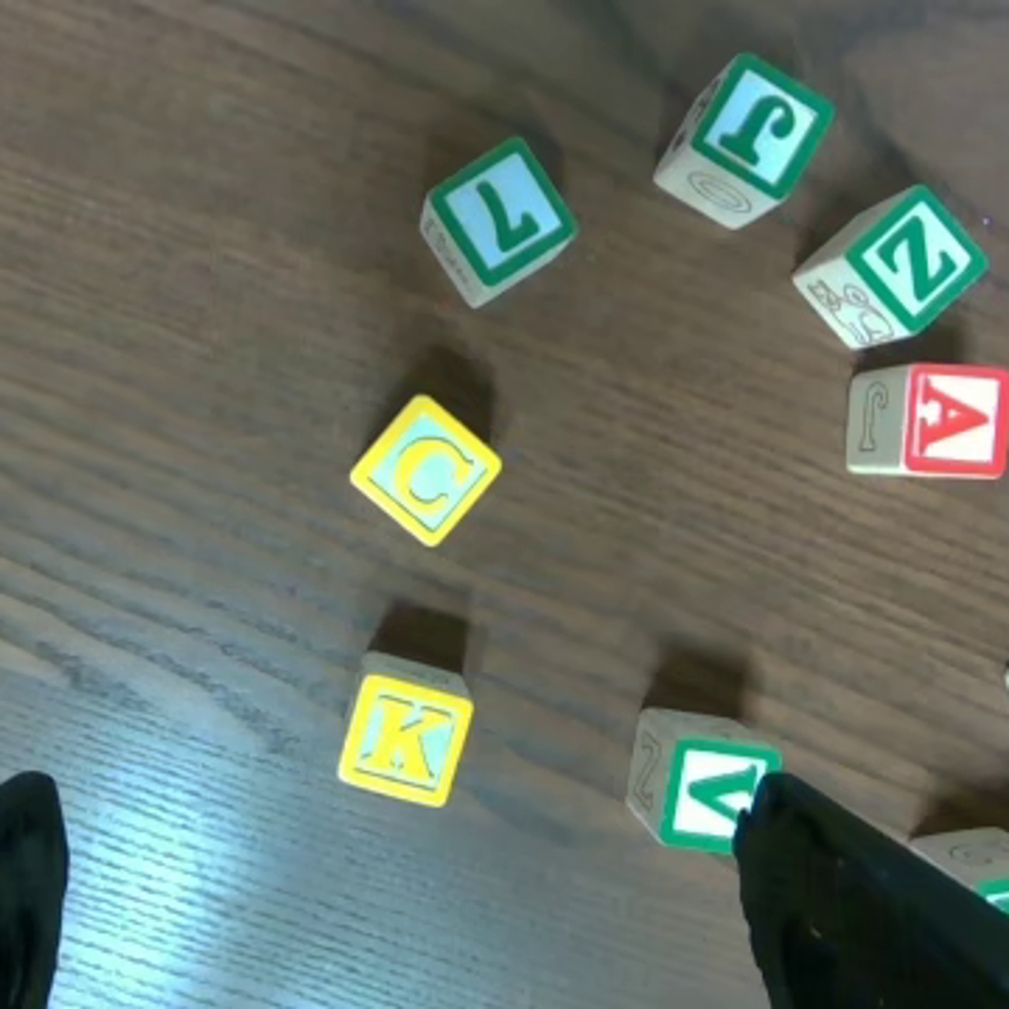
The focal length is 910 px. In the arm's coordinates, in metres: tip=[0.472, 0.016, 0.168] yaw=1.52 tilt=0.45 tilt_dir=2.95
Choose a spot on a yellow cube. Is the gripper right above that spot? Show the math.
Yellow cube: pixel (430, 466)
Where the gripper would land: (354, 614)
Error right in the image ≈ 0.019 m
Error up in the image ≈ 0.042 m
Image right, in the arm's axes = (cos(yaw), sin(yaw)) = (cos(1.52), sin(1.52)) = (0.051, 0.999)
Image up, in the arm's axes = (-sin(yaw), cos(yaw)) = (-0.999, 0.051)
Move = error right · image right + error up · image up = 0.019 · (0.051, 0.999) + 0.042 · (-0.999, 0.051) = (-0.041, 0.021) m
Target = tip + move = (0.472, 0.016) + (-0.041, 0.021) = (0.431, 0.037) m
Distance to move = √((-0.041)² + 0.021²) = 0.046 m
Lined up (within 0.02 m)? 0.046 ≥ 0.02, so no
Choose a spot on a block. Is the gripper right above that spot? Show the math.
Block: pixel (741, 149)
Where the gripper would land: (354, 614)
Error right in the image ≈ 0.101 m
Error up in the image ≈ 0.127 m
Image right, in the arm's axes = (cos(yaw), sin(yaw)) = (cos(1.52), sin(1.52)) = (0.051, 0.999)
Image up, in the arm's axes = (-sin(yaw), cos(yaw)) = (-0.999, 0.051)
Move = error right · image right + error up · image up = 0.101 · (0.051, 0.999) + 0.127 · (-0.999, 0.051) = (-0.122, 0.107) m
Target = tip + move = (0.472, 0.016) + (-0.122, 0.107) = (0.350, 0.123) m
Distance to move = √((-0.122)² + 0.107²) = 0.162 m
Lined up (within 0.02 m)? 0.162 ≥ 0.02, so no
